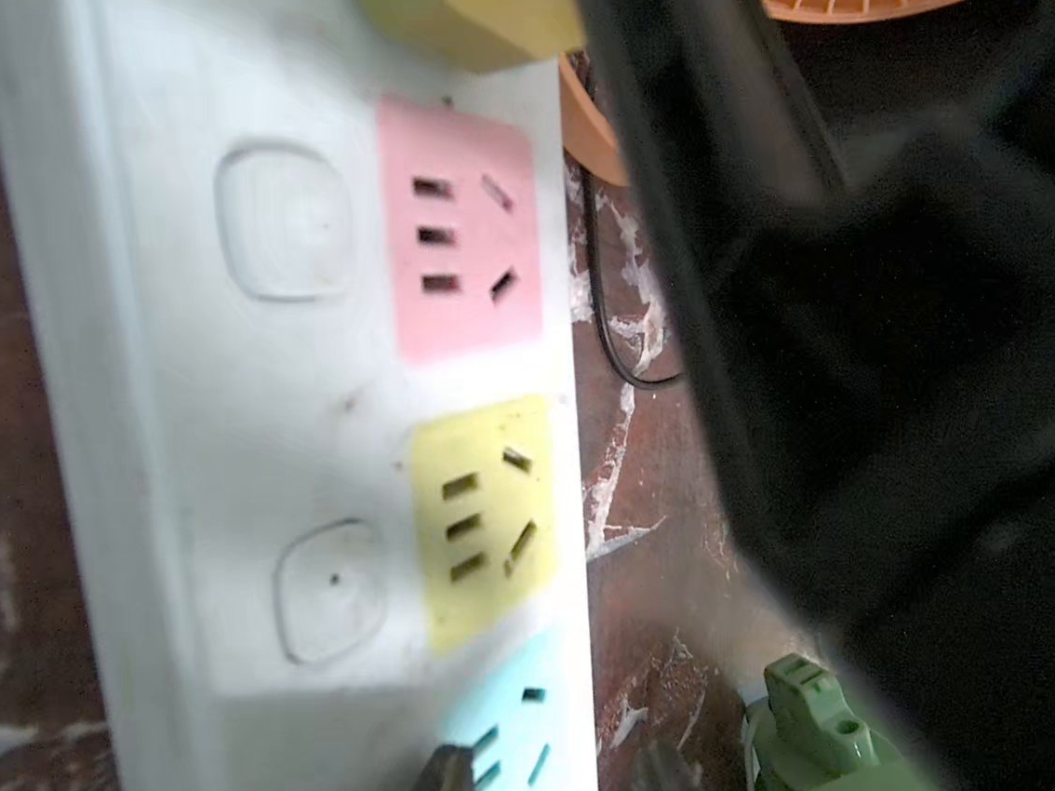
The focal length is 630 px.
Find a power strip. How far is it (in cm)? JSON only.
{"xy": [307, 635], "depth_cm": 7.7}
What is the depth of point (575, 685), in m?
0.128
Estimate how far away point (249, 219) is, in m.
0.069
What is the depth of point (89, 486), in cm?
7.0
